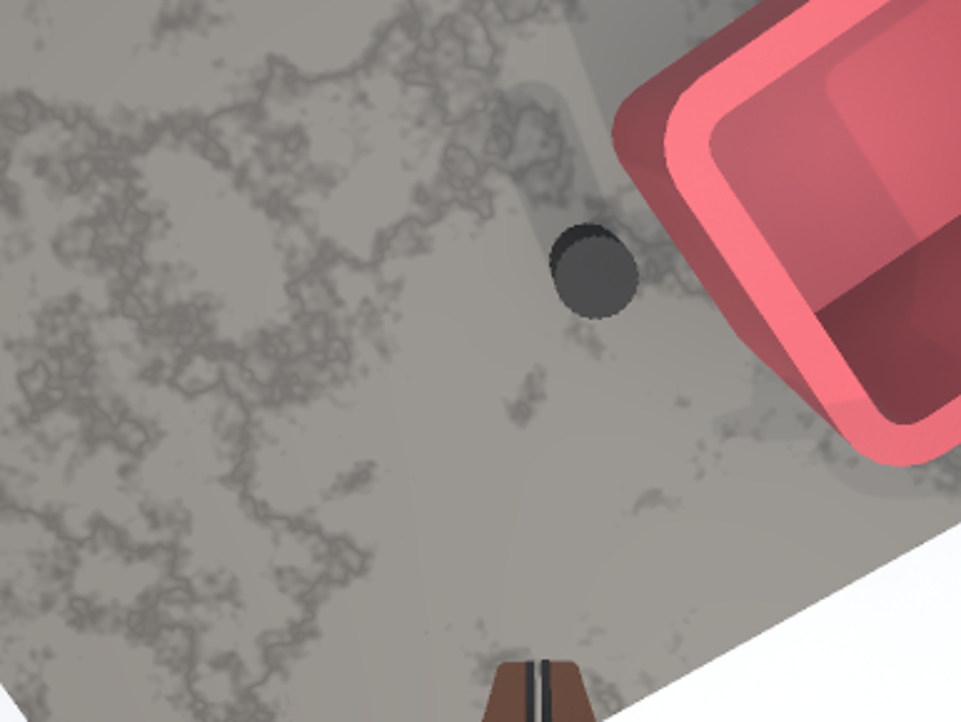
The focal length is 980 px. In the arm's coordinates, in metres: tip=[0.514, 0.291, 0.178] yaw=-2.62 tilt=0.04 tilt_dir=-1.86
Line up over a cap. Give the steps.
Cap: at (592, 271)
Spot straight below the gripper: (524, 461)
Error right in the image ~ 0.015 m
Error up in the image ~ 0.052 m
Image right, in the arm's axes = (cos(yaw), sin(yaw)) = (cos(-2.62), sin(-2.62)) = (-0.867, -0.498)
Image up, in the arm's axes = (-sin(yaw), cos(yaw)) = (0.498, -0.867)
Move = error right * image right + error up * image up = 0.015 * (-0.867, -0.498) + 0.052 * (0.498, -0.867) = (0.013, -0.053) m
Goal = tip + move = (0.514, 0.291) + (0.013, -0.053) = (0.527, 0.238) m
Length of the move = sqrt(0.013**2 + (-0.053)**2) = 0.055 m
Lined up before the move (within 0.02 m)? 0.055 >= 0.02, so no
